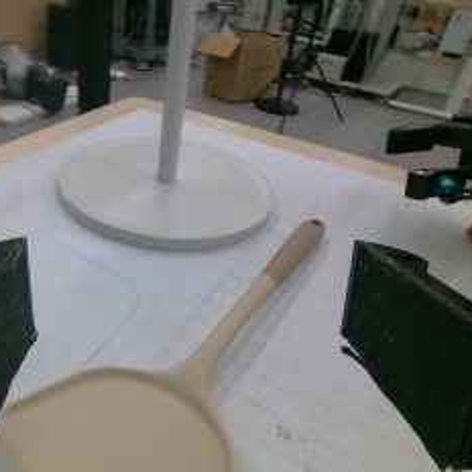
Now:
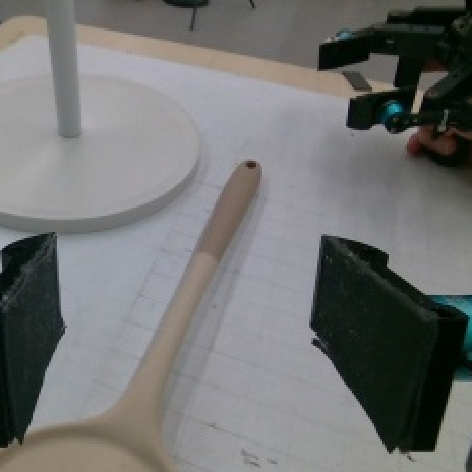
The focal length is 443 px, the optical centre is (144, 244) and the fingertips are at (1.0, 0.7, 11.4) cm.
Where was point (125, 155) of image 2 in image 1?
[208, 201]
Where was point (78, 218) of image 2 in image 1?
[164, 237]
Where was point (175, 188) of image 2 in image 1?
[247, 229]
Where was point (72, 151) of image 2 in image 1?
[166, 192]
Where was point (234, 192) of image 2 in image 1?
[298, 239]
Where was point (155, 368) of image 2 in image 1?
[211, 350]
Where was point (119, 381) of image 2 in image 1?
[180, 355]
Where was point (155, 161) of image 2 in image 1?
[233, 208]
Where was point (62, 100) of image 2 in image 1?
[164, 155]
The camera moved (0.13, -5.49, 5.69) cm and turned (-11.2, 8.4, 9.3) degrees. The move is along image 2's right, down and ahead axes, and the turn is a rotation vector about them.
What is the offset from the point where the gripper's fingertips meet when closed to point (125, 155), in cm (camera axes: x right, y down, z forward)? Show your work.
Match in image 1: (208, 201)
Lens distortion: small
Corrected for the turn = (208, 201) rotated by (11.2, -8.4, -9.3) degrees = (129, 107)
Disparity in y = 107 - 155 = -48 px
Pixels from centre = 107 - 244 = -137 px
Depth = (focal length * move down - pixels from centre * move ahead) / disparity = (443 * (-5.49) - (-137) * 5.69) / (-48) = (-2432.07 - (-779.53)) / (-48) = -1652.54 / (-48) = 34.4 cm
Right of the camera = (x - centre x) * depth / focal length = (125 - 144) * 34.4 / 443 = -1.5 cm
Down from the camera = (y - centre y) * depth / focal length = (155 - 244) * 34.4 / 443 = -6.9 cm
From the fingertips = (right, down, depth) - fingertips = (-1.5, -6.9, 34.4) - (1.0, 0.7, 11.4) = (-2.5, -7.6, 23.0) cm
Is that point where the fingertips would close? no
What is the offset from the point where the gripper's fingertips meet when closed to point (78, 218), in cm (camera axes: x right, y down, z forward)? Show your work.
Match in image 1: (164, 237)
Lens distortion: small
Corrected for the turn = (164, 237) rotated by (11.2, -8.4, -9.3) degrees = (90, 151)
Disparity in y = 151 - 218 = -67 px
Pixels from centre = 151 - 244 = -93 px
Depth = (focal length * move down - pixels from centre * move ahead) / disparity = (443 * (-5.49) - (-93) * 5.69) / (-67) = (-2432.07 - (-529.17)) / (-67) = -1902.9 / (-67) = 28.4 cm
Right of the camera = (x - centre x) * depth / focal length = (78 - 144) * 28.4 / 443 = -4.2 cm
Down from the camera = (y - centre y) * depth / focal length = (218 - 244) * 28.4 / 443 = -1.7 cm
From the fingertips = (right, down, depth) - fingertips = (-4.2, -1.7, 28.4) - (1.0, 0.7, 11.4) = (-5.2, -2.4, 17.0) cm
Is that point where the fingertips would close? no
